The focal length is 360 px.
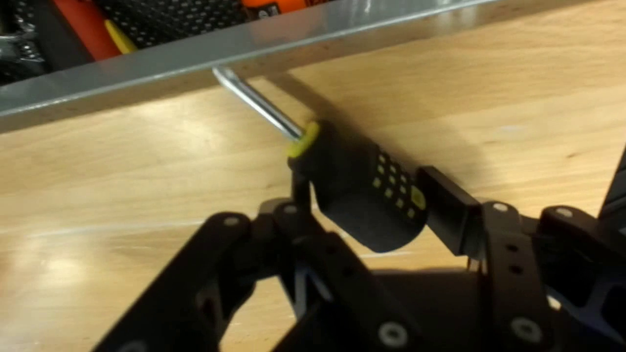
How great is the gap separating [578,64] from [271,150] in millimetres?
119

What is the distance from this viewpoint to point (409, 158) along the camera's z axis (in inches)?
6.20

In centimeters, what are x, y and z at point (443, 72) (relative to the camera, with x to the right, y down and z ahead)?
(4.7, -3.9, 13.1)

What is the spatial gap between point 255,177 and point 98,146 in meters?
0.070

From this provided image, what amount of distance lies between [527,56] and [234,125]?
0.112 m

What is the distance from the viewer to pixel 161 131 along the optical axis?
152 mm

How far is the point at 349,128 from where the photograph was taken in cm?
14.8

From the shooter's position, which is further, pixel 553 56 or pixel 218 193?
pixel 218 193

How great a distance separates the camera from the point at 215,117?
14.6cm

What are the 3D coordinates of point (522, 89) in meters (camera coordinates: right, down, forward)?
(0.077, -0.033, 0.134)

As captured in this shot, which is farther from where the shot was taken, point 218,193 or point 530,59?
point 218,193

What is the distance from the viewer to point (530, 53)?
0.411 ft

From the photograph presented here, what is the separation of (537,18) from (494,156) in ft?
0.186

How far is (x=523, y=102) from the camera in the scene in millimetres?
138

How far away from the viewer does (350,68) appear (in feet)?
0.433

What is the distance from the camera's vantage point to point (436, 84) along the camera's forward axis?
0.441 feet
